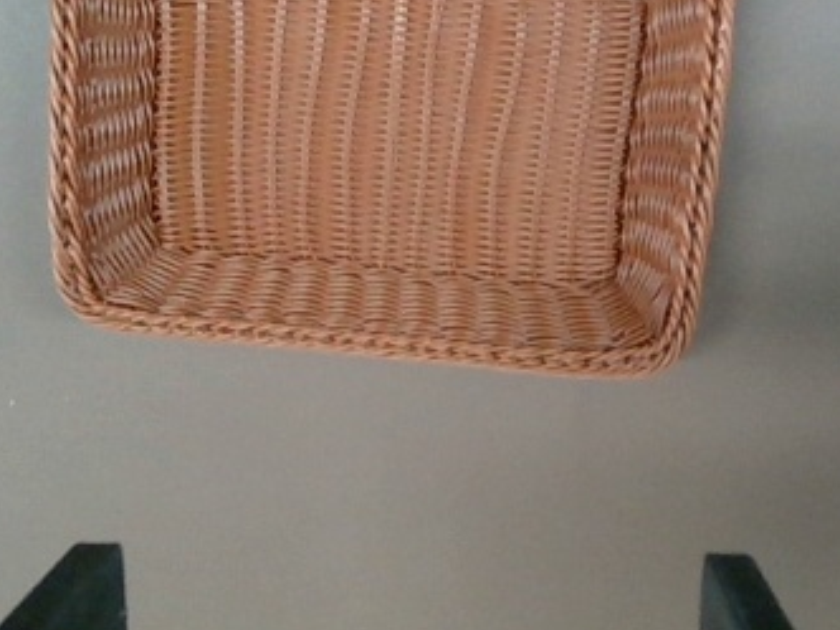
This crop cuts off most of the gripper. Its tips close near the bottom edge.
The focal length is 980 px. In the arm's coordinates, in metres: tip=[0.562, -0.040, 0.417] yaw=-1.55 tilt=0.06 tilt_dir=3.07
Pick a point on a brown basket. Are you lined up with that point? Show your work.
Brown basket: at (385, 117)
Spot straight below the gripper: (462, 240)
Gap right in the picture ~ -0.043 m
Gap up in the picture ~ 0.072 m
Picture right, in the arm's axes = (cos(yaw), sin(yaw)) = (cos(-1.55), sin(-1.55)) = (0.021, -1.000)
Picture up, in the arm's axes = (-sin(yaw), cos(yaw)) = (1.000, 0.021)
Move = gap right * picture right + gap up * picture up = -0.043 * (0.021, -1.000) + 0.072 * (1.000, 0.021) = (0.071, 0.045) m
Target = tip + move = (0.562, -0.040) + (0.071, 0.045) = (0.633, 0.005) m
Length of the move = sqrt(0.071**2 + 0.045**2) = 0.084 m
Lined up (within 0.02 m)? 0.084 >= 0.02, so no
